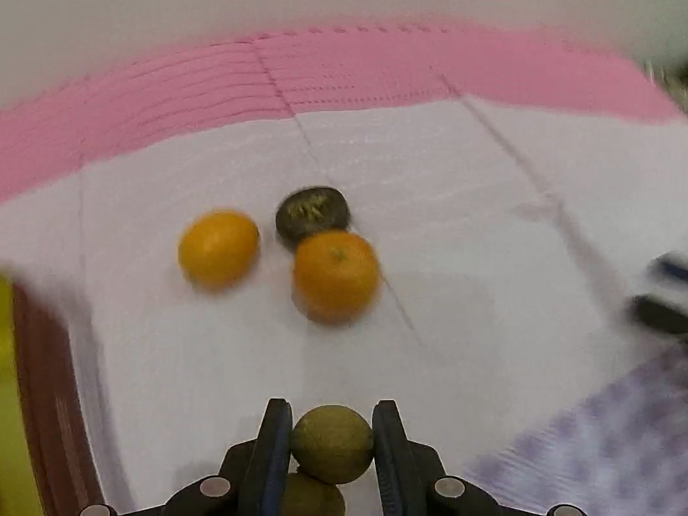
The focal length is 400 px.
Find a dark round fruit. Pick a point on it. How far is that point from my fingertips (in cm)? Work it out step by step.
Where the fingertips would meet: pixel (329, 411), depth ≈ 13.1 cm
Dark round fruit: pixel (308, 212), depth ≈ 20.4 cm
Forward = object depth - fingertip depth = 20.4 - 13.1 = 7.3 cm
Right of the fingertips ≈ -1.1 cm
Down from the fingertips ≈ -8.4 cm
Straight-line distance = √(forward² + right² + down²) = √(7.3² + (-1.1)² + (-8.4)²) = 11.2 cm
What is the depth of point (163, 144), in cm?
24.6
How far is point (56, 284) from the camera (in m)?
0.19
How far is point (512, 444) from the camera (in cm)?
17.5
